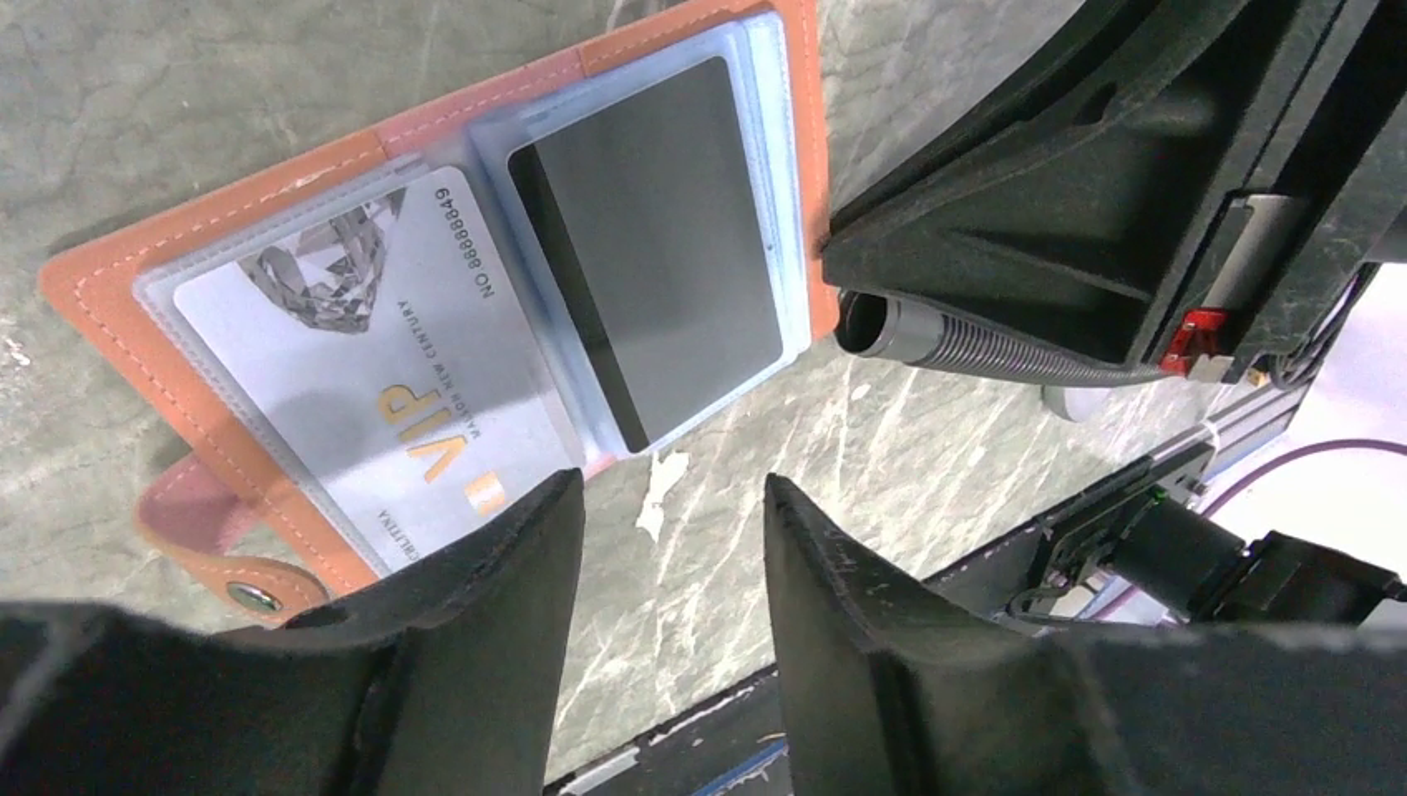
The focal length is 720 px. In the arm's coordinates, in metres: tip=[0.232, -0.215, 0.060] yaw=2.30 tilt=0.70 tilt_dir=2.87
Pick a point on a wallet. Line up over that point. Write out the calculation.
Wallet: pixel (452, 314)
Going straight down, the gripper lands at: (584, 404)
Offset right in the image ≈ -0.028 m
Offset up in the image ≈ 0.032 m
Image right, in the arm's axes = (cos(yaw), sin(yaw)) = (cos(2.30), sin(2.30)) = (-0.666, 0.746)
Image up, in the arm's axes = (-sin(yaw), cos(yaw)) = (-0.746, -0.666)
Move = offset right · image right + offset up · image up = -0.028 · (-0.666, 0.746) + 0.032 · (-0.746, -0.666) = (-0.005, -0.042) m
Target = tip + move = (0.232, -0.215) + (-0.005, -0.042) = (0.227, -0.257) m
Distance to move = √((-0.005)² + (-0.042)²) = 0.042 m
Already lined up (within 0.02 m)? 0.042 ≥ 0.02, so no
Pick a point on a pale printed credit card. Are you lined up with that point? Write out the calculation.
Pale printed credit card: pixel (364, 327)
Going straight down, the gripper lands at: (584, 404)
Offset right in the image ≈ -0.046 m
Offset up in the image ≈ 0.033 m
Image right, in the arm's axes = (cos(yaw), sin(yaw)) = (cos(2.30), sin(2.30)) = (-0.666, 0.746)
Image up, in the arm's axes = (-sin(yaw), cos(yaw)) = (-0.746, -0.666)
Move = offset right · image right + offset up · image up = -0.046 · (-0.666, 0.746) + 0.033 · (-0.746, -0.666) = (0.006, -0.056) m
Target = tip + move = (0.232, -0.215) + (0.006, -0.056) = (0.238, -0.271) m
Distance to move = √(0.006² + (-0.056)²) = 0.056 m
Lined up (within 0.02 m)? 0.056 ≥ 0.02, so no
